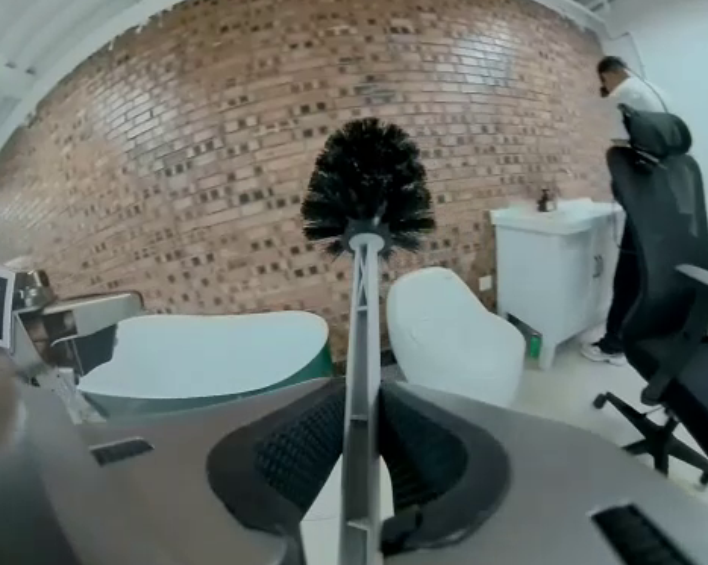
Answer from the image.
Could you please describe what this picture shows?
A gripper holds a toilet brush upright in a room with a brick-patterned wall, a bathtub, a white toilet, a white sink cabinet, an office chair and a person standing at the right.
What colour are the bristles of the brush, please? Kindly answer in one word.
Black
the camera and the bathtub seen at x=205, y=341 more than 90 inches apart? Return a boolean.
False
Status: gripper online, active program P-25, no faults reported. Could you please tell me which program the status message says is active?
The active program is P-25.
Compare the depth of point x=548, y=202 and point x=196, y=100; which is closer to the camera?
Point x=196, y=100
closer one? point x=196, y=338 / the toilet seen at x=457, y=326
The toilet seen at x=457, y=326
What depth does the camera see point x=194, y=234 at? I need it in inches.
About 43.6 inches
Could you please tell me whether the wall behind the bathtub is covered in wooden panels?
No, the wall behind the bathtub is covered in a brick pattern rather than wooden panels.
